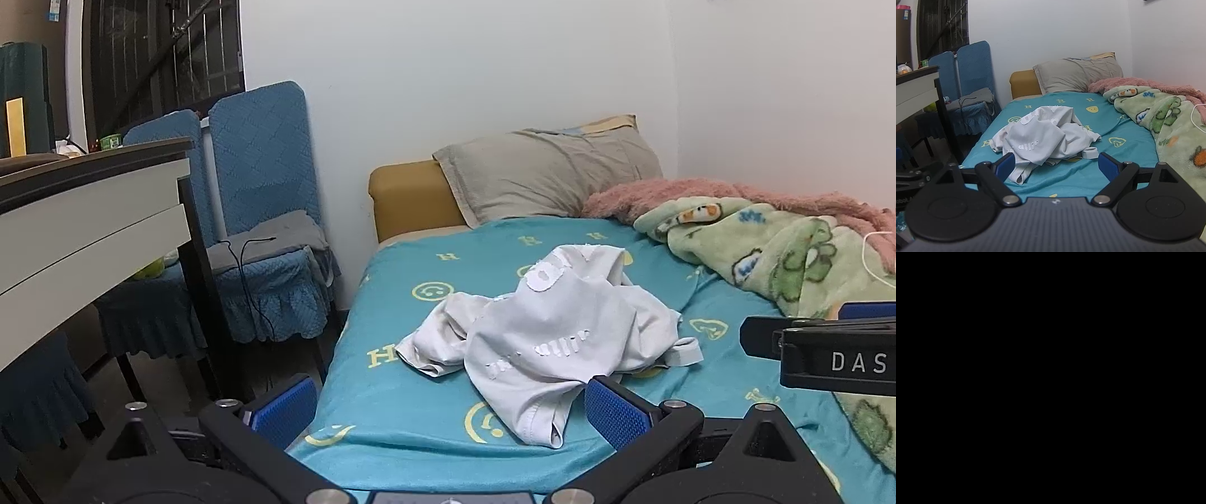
Compare the depth of the sheet at (1135,148) and the surface at (1094,43). Which is farther?
The surface at (1094,43).
closer to camera: the surface at (1161,100) or the green cartoon blanket at (1180,139)?
The green cartoon blanket at (1180,139) is nearer the lens.
Please report the distance between the lens and the surface at (1092,38). No need to be exact.
About 1164 mm from the camera.
Which one is more distant from the lens: the surface at (1190,108) or the surface at (938,76)?
I'd go with the surface at (938,76).
How far off is the surface at (1114,119) from whoever took this picture? No need to be exact.
About 684 mm from the camera.
Please report the distance between the lens and the surface at (982,166). No need to be exact.
88 mm or so.
